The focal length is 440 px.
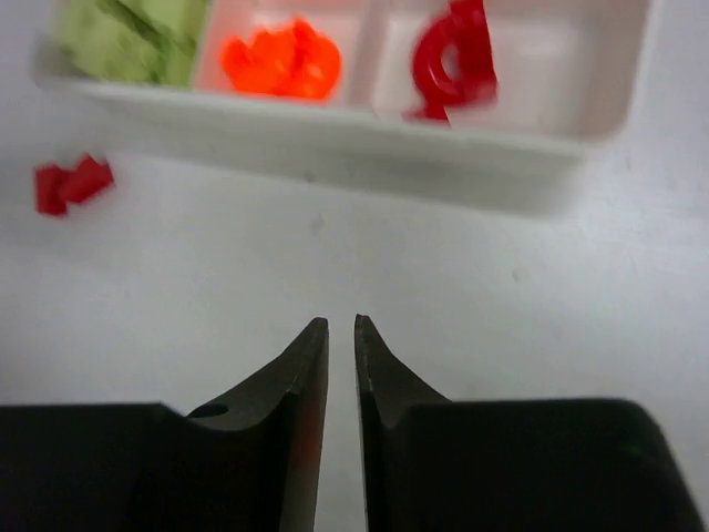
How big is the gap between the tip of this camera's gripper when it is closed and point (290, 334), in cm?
10.3

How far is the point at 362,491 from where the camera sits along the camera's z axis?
22.8 centimetres

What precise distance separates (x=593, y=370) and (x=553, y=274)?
0.048 m

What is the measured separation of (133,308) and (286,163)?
13.5 cm

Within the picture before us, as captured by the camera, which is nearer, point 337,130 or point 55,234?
point 337,130

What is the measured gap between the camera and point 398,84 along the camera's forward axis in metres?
0.235

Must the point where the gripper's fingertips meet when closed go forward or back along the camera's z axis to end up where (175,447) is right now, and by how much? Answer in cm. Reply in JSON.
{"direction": "back", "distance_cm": 11.2}

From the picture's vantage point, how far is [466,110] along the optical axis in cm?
22.6

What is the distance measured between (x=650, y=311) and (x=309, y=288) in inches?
6.59

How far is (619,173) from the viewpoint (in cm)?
20.6

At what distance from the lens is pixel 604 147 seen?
153 millimetres

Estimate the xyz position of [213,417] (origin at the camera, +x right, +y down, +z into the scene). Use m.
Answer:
(-0.022, 0.023, 0.068)

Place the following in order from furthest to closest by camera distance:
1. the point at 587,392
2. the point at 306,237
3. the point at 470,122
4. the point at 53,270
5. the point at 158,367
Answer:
the point at 53,270 > the point at 158,367 > the point at 306,237 > the point at 470,122 > the point at 587,392

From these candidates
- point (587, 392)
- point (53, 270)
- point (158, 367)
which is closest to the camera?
point (587, 392)

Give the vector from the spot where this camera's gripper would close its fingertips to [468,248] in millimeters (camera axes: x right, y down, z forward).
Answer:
(62, -30, 74)

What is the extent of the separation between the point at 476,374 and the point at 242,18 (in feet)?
0.775

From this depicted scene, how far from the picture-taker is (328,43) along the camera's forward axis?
239 millimetres

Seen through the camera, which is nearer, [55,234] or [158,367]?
[158,367]

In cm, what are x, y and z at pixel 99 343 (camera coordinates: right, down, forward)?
(-16.8, 4.8, 28.3)

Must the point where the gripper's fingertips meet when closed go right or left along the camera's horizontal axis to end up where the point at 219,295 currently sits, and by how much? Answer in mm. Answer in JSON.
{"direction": "left", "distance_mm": 76}

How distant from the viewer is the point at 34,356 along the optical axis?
0.297m

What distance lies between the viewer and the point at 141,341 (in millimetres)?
274

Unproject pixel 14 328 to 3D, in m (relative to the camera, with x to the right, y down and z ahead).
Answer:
(-0.241, 0.042, 0.305)

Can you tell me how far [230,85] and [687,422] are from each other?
0.285m

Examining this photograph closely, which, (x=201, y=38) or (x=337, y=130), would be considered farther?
(x=201, y=38)

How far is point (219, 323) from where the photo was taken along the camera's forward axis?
0.851ft

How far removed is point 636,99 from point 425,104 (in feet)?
0.332
